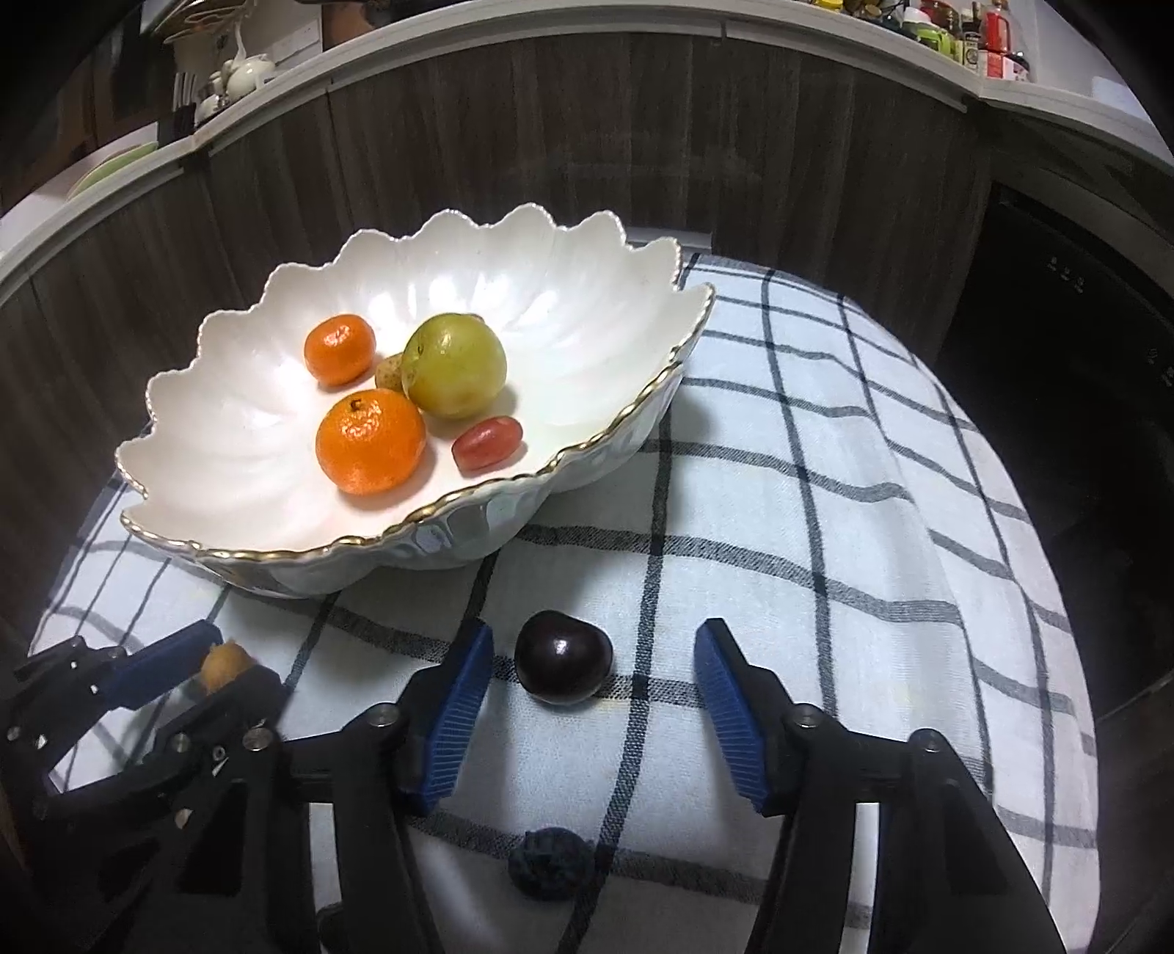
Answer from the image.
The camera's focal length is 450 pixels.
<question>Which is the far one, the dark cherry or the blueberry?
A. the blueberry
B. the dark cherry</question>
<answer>B.</answer>
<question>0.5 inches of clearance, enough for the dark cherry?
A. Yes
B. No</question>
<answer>B.</answer>
